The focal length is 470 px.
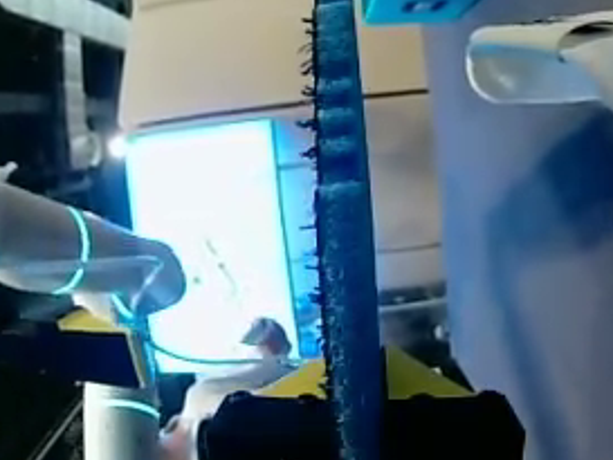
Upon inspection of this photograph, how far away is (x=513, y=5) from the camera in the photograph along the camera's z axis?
1.412 ft

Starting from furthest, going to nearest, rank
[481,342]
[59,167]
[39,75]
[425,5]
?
[59,167] → [39,75] → [481,342] → [425,5]

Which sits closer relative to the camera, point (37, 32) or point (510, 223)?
point (510, 223)

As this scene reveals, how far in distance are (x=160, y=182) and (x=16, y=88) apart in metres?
3.960

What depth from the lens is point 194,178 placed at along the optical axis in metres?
1.903

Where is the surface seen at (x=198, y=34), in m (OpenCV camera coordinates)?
(-0.502, -0.855, 1.953)

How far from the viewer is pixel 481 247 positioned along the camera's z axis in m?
0.693

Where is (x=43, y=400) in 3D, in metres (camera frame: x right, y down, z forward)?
(-3.187, 2.106, 4.816)

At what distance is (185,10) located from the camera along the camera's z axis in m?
1.957

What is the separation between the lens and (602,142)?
31.6 cm

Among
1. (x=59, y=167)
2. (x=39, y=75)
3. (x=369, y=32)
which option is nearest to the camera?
(x=369, y=32)

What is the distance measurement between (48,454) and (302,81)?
17.529ft

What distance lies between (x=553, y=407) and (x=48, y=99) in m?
5.916

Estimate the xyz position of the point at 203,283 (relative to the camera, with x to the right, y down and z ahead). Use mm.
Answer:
(-436, 231, 1961)

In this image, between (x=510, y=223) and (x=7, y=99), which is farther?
(x=7, y=99)

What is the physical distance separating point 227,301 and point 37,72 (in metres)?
4.506

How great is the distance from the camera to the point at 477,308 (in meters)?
0.754

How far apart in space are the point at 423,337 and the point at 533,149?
188.2cm

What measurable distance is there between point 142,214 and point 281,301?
27.18 inches

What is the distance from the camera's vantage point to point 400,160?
197.4 cm

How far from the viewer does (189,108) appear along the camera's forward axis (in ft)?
6.396

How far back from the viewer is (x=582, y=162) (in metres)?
0.354

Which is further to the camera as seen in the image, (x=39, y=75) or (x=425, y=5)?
(x=39, y=75)
